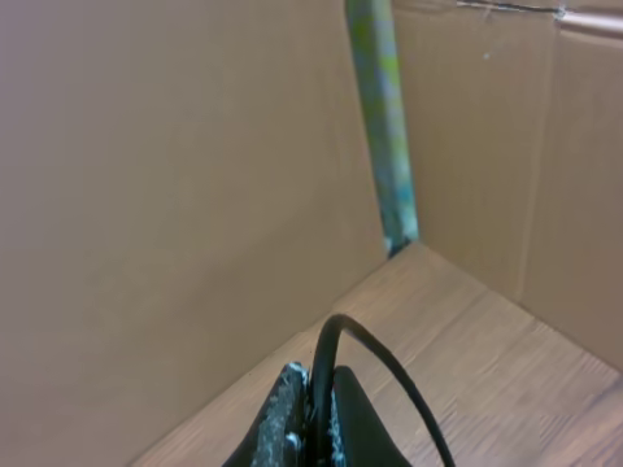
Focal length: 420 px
**In this picture, how far from the camera is the green strip located at 379,117?
[A] 621mm [B] 878mm**
A

**What's the depth of the spot at pixel 484,365 in this frame?
[A] 596mm [B] 1154mm**
A

**Need depth of the spot at pixel 118,405 from the camera.
[A] 208mm [B] 125mm [C] 346mm [D] 576mm**
D

**I'm wondering how far the spot at pixel 484,365 is from the green strip located at 379,117.
[A] 261mm [B] 393mm [C] 173mm**
B

**Report the depth value at the spot at pixel 392,187.
[A] 717mm [B] 2073mm [C] 1021mm [D] 1455mm**
A

**What's the range from the camera to the spot at pixel 390,392?
[A] 361mm [B] 608mm**
B

**What is the distance between the spot at pixel 118,405 and the spot at pixel 426,38, measured point to point?
[A] 378mm [B] 231mm [C] 141mm [D] 618mm**
D

**I need to know if the spot at pixel 501,348 is closer than 1100mm to the camera.
[A] Yes [B] No**
A

